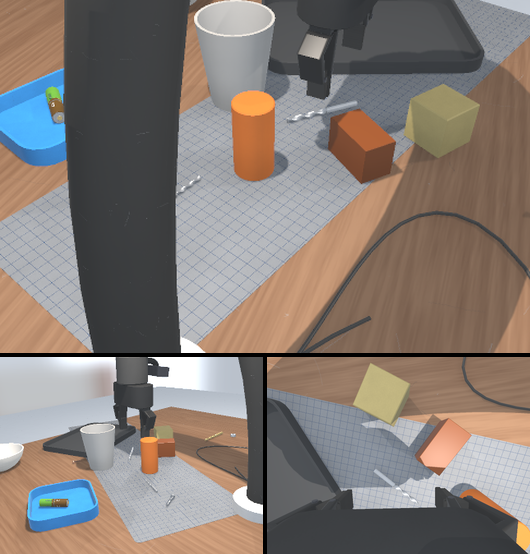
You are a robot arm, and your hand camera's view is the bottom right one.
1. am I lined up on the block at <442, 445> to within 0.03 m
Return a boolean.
False
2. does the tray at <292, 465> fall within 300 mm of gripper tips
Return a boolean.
True
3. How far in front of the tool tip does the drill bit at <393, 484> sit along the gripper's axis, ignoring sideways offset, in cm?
5.1
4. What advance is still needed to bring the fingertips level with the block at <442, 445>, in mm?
16
